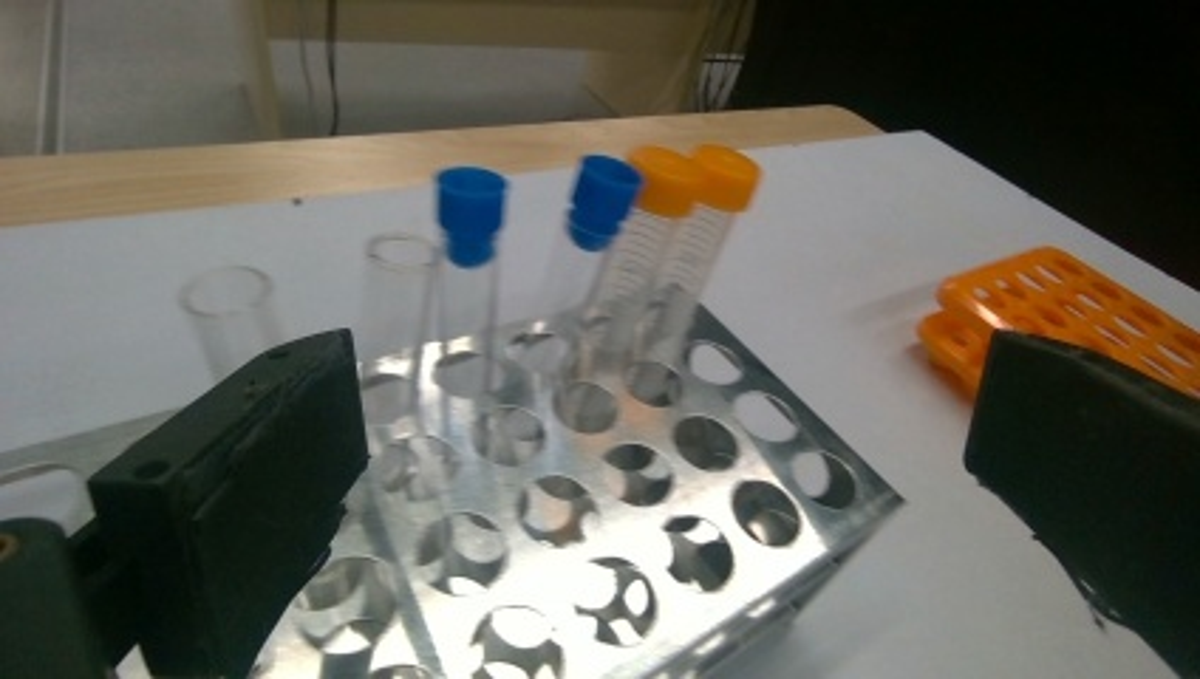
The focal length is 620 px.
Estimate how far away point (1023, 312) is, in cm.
30.6
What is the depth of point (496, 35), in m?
1.574
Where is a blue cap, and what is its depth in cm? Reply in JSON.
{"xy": [474, 188], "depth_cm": 13.4}
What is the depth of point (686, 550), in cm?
14.0
